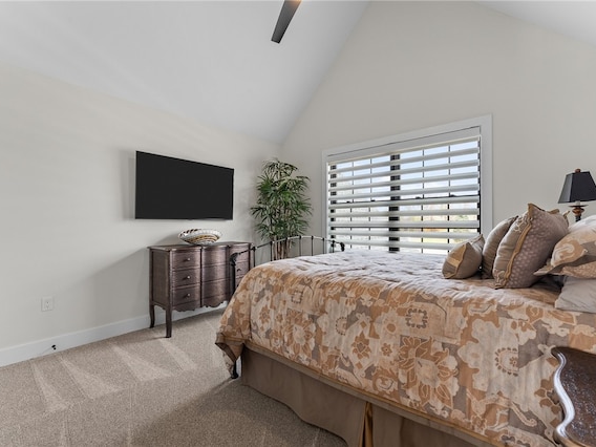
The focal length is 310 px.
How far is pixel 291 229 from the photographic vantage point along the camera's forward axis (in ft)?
14.4

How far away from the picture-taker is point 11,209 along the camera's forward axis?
96.7 inches

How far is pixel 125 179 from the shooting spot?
315cm

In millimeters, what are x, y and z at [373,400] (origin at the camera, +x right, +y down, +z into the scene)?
(339, 799, 1393)

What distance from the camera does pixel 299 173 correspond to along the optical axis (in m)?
4.70

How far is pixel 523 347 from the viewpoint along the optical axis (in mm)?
1072

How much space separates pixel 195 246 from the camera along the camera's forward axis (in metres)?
3.25

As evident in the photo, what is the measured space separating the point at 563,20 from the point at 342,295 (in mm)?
2823

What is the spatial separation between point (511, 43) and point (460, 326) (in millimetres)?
3037

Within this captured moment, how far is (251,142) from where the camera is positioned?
14.5 ft

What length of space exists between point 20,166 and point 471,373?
338cm

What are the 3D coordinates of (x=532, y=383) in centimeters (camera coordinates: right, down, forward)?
(79, 54, 104)

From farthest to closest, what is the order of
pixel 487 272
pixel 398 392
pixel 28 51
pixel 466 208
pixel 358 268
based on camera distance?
1. pixel 466 208
2. pixel 28 51
3. pixel 358 268
4. pixel 487 272
5. pixel 398 392

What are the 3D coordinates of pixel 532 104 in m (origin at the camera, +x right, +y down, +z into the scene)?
(2.12, -1.08, 2.81)

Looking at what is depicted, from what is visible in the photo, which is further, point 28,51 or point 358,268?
point 28,51

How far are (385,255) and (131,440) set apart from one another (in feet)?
6.83

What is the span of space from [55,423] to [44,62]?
2725mm

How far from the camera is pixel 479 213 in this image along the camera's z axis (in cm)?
318

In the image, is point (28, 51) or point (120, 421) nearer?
point (120, 421)

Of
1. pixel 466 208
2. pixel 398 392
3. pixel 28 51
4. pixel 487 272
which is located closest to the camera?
pixel 398 392

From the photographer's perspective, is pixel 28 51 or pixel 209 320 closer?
pixel 28 51

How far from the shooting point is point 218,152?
3989 mm

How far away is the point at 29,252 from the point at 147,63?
2016mm
